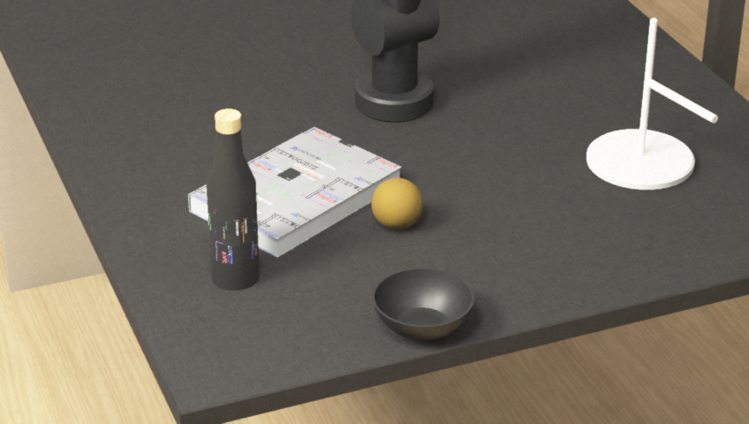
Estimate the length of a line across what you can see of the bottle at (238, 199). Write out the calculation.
Physical size: about 5.9 cm
Opposite edges: (207, 201), (256, 198)
Size in the image = sqrt((256 - 207)^2 + (201 - 198)^2) = 49 px
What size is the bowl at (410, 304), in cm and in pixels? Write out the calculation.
Physical size: about 11.8 cm
Opposite edges: (374, 304), (472, 304)
Size in the image = 472 - 374 = 98 px
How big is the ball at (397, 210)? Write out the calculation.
Physical size: about 6.6 cm
Opposite edges: (397, 177), (397, 229)
Size in the image = 229 - 177 = 52 px
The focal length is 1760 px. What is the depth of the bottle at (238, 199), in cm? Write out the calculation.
Distance = focal length * physical size / size in the image = 1760 * 5.9 / 49 = 211.9 cm
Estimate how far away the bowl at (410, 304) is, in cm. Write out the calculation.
Distance = focal length * physical size / size in the image = 1760 * 11.8 / 98 = 211.9 cm
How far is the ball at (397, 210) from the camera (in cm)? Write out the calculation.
Distance = focal length * physical size / size in the image = 1760 * 6.6 / 52 = 223.4 cm
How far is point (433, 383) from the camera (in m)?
2.984
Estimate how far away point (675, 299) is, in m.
2.165
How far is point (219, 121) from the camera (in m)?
2.057
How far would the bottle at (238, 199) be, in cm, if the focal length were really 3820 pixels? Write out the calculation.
Distance = focal length * physical size / size in the image = 3820 * 5.9 / 49 = 460.0 cm
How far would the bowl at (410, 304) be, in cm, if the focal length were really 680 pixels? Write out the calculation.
Distance = focal length * physical size / size in the image = 680 * 11.8 / 98 = 81.9 cm
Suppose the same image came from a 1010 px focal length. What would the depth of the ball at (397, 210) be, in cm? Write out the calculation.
Distance = focal length * physical size / size in the image = 1010 * 6.6 / 52 = 128.2 cm
